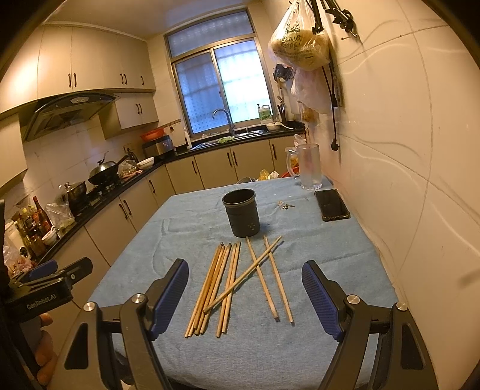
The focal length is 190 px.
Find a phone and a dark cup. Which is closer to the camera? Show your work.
Phone: at (334, 209), depth ≈ 45.6 cm
Dark cup: at (240, 205), depth ≈ 41.0 cm
Compare the depths: 41.0 < 45.6
Closer to the camera: dark cup
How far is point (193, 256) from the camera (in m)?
0.429
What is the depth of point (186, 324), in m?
0.262
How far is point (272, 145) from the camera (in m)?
1.537
